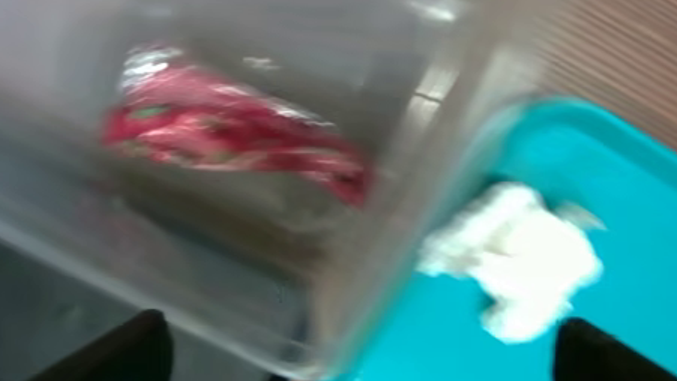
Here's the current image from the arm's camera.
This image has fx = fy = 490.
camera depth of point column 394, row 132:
26.7 cm.
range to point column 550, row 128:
26.0 cm.
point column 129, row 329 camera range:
8.5 cm.
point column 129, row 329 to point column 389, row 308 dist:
21.8 cm.
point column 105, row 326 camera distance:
30.3 cm.
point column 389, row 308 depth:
28.8 cm.
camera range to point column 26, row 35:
27.2 cm.
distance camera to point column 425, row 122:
26.5 cm.
